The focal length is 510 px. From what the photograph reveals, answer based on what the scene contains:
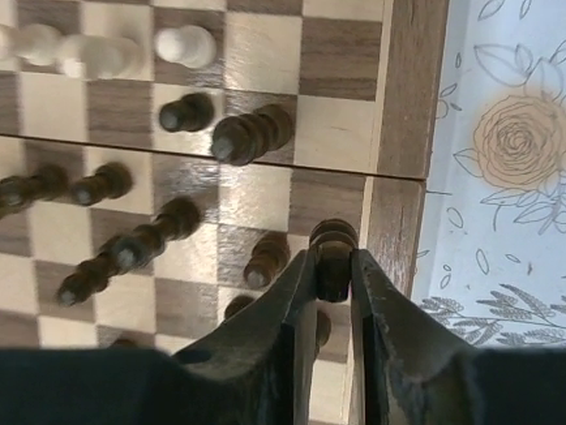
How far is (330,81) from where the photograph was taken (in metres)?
0.20

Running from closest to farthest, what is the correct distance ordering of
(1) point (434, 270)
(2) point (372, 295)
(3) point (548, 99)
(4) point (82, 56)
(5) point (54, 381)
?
(5) point (54, 381)
(2) point (372, 295)
(4) point (82, 56)
(3) point (548, 99)
(1) point (434, 270)

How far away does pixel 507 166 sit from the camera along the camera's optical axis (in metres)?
0.21

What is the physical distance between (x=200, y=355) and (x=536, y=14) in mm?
193

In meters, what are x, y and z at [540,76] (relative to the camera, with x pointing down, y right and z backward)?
(-0.057, 0.107, -0.201)

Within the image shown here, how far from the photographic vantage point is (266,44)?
7.86 inches

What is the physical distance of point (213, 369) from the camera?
0.224ft

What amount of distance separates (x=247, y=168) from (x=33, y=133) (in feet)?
0.32

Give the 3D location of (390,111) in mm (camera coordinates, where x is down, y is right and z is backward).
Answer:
(-39, 42, -195)

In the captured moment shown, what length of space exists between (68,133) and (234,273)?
0.309 ft

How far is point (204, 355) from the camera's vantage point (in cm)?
7.7

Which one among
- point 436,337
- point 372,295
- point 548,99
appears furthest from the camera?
point 548,99

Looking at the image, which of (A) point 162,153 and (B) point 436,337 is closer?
(B) point 436,337

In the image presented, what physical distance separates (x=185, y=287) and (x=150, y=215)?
0.04 m

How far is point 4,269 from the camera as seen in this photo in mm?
260

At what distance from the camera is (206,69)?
208 millimetres

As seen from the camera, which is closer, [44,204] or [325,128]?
[325,128]

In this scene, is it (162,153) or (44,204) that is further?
(44,204)

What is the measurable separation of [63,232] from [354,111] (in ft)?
0.48

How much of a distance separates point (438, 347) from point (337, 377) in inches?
6.60

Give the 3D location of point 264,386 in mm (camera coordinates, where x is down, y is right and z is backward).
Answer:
(20, -2, -61)

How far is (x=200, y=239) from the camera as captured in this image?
0.756 ft

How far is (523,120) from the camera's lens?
0.21m
